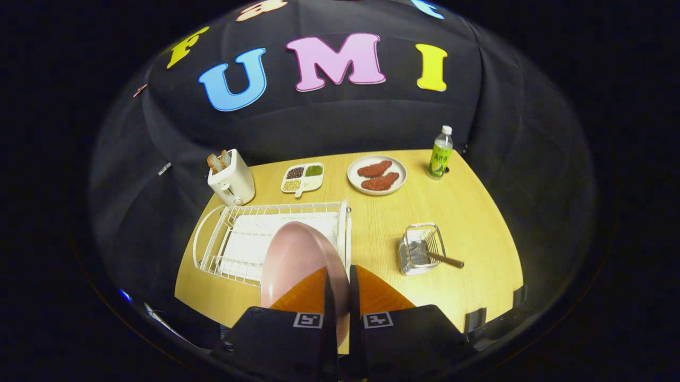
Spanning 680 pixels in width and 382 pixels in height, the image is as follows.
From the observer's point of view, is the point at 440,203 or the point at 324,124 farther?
the point at 324,124

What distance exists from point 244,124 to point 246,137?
0.237ft

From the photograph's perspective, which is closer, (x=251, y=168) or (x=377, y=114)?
(x=377, y=114)

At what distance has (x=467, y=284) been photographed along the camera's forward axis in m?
0.281

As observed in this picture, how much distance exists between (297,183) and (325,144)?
10.59 inches

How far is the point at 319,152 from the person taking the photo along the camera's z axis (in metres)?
0.755

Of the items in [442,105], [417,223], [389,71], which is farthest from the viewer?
[442,105]

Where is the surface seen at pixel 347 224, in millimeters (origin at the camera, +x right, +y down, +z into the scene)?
(8, 77, 442)

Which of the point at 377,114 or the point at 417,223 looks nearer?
the point at 417,223

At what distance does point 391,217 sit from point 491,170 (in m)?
0.771

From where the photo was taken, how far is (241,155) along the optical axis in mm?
708

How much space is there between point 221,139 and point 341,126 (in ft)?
1.832

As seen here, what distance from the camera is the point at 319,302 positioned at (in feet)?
0.278

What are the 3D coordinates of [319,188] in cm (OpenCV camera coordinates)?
(-8.4, -3.8, 57.1)

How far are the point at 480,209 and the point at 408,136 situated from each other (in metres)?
0.495

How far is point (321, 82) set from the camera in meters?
0.504

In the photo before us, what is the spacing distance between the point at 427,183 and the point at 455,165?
0.631 ft

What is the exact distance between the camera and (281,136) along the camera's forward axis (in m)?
0.666

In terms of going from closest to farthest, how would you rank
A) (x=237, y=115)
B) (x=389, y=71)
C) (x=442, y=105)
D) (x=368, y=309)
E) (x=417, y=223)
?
1. (x=368, y=309)
2. (x=417, y=223)
3. (x=389, y=71)
4. (x=237, y=115)
5. (x=442, y=105)

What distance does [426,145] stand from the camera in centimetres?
77.3

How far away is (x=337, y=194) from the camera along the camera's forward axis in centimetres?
53.8

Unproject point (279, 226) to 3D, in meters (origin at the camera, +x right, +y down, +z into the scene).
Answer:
(-0.182, 0.093, 0.460)

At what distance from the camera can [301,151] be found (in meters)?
0.739
